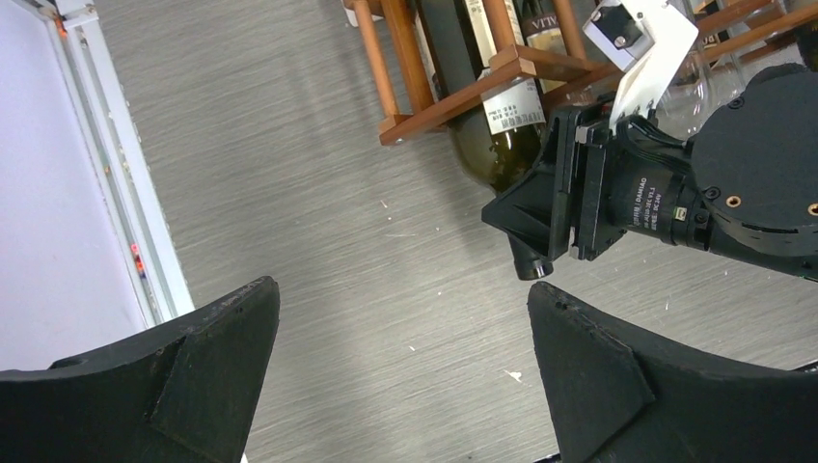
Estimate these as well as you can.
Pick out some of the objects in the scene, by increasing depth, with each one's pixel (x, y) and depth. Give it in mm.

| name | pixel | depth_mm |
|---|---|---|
| wooden wine rack | [513, 61] | 246 |
| whiteboard | [67, 288] | 425 |

